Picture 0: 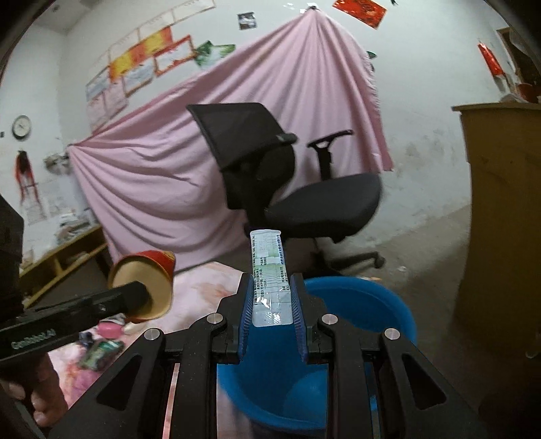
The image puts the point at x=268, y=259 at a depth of 13.3cm.
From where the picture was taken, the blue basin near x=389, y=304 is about 24.5cm away.
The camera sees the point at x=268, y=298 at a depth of 11.3cm.
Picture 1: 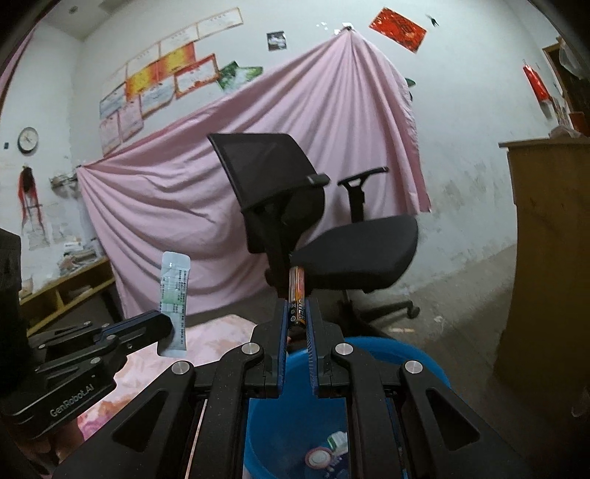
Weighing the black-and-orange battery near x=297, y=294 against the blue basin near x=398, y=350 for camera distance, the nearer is the black-and-orange battery.
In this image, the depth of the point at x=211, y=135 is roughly 64.4cm.
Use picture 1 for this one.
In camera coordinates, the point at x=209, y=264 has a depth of 107.4cm.
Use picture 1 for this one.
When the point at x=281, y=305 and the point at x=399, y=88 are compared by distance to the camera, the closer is the point at x=281, y=305.
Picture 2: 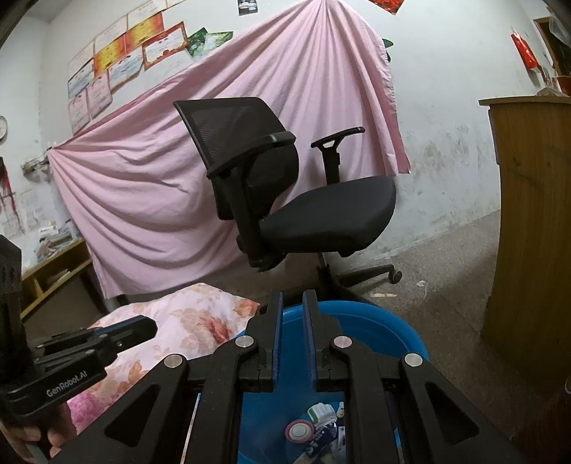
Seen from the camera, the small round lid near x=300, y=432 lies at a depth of 32.2cm.
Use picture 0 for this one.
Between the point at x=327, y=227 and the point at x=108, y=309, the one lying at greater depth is the point at x=327, y=227.
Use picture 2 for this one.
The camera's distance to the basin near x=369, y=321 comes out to 28.6cm.
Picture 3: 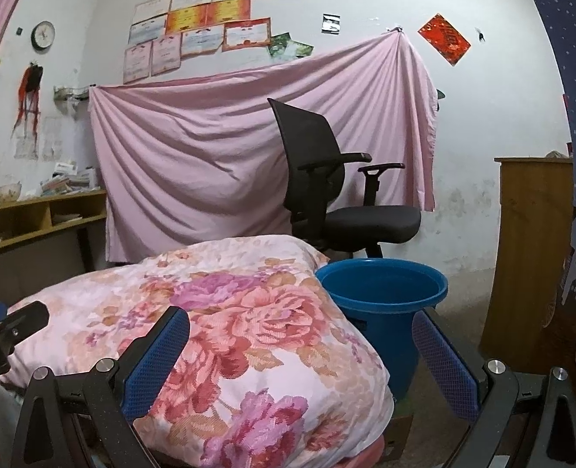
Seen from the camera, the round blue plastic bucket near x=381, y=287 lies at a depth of 60.6cm.
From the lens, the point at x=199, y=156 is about 126.4cm away.
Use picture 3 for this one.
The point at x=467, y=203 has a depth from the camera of 138.2cm.
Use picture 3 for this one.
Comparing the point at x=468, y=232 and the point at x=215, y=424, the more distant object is the point at x=468, y=232.
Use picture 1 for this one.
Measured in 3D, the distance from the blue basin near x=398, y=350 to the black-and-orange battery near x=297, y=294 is 25.2cm.
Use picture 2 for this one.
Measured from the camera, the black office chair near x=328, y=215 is 54.5cm away.
